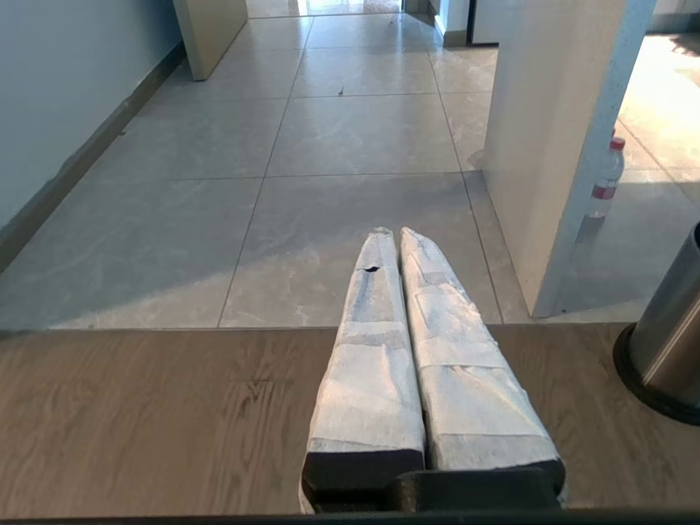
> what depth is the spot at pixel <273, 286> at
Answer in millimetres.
About 1113 millimetres.
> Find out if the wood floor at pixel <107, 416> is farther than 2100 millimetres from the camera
No.
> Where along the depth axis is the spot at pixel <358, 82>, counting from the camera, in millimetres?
About 2051 millimetres.
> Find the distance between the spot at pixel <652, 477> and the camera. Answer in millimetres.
About 750 millimetres.
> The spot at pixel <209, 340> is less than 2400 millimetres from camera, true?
Yes.
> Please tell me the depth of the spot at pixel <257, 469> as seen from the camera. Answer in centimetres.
About 78.8 centimetres.
